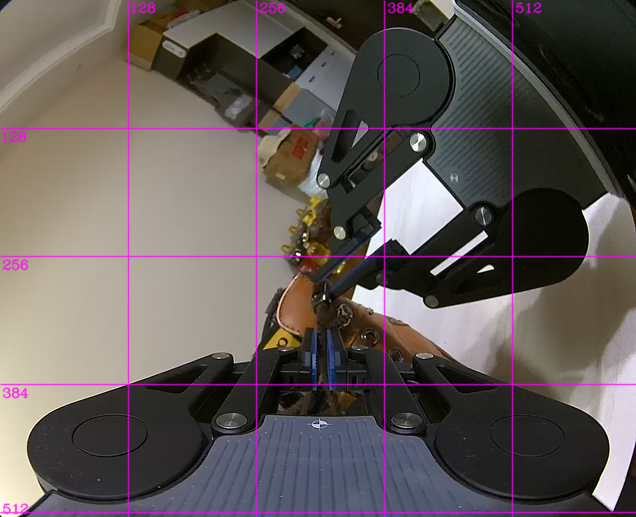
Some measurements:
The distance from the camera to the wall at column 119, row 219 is 1.41 m.
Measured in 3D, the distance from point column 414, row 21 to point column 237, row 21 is 1.74 m.
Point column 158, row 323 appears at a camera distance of 1.41 m.
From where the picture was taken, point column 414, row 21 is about 2.18 m away.
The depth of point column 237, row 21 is 1.91 m.
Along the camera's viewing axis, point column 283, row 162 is 1.91 m out.
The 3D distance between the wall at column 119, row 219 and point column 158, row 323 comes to 0.63 m.
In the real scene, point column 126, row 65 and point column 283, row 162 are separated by 1.57 m, point to point.
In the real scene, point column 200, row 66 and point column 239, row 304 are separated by 1.92 m, point to point.
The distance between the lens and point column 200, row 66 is 1.94 m.
